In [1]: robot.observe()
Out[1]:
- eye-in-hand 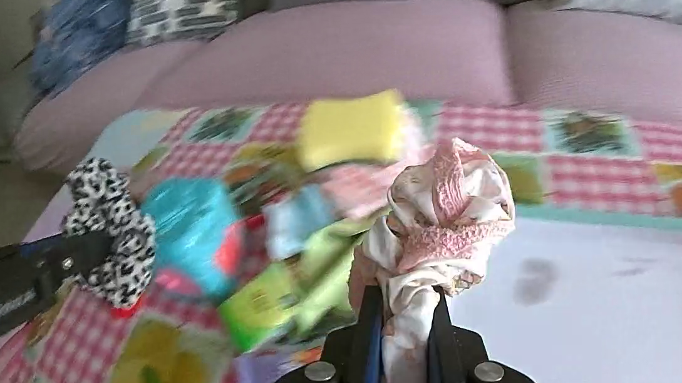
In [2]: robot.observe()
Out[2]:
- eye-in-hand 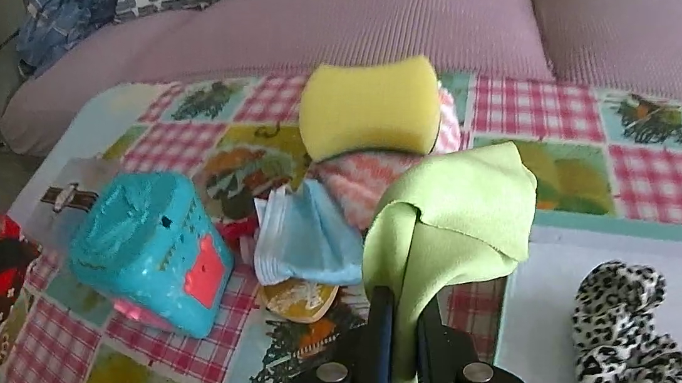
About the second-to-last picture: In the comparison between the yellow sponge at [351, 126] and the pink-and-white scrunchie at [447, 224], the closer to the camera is the pink-and-white scrunchie.
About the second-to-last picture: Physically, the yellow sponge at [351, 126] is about 0.106 meters in length.
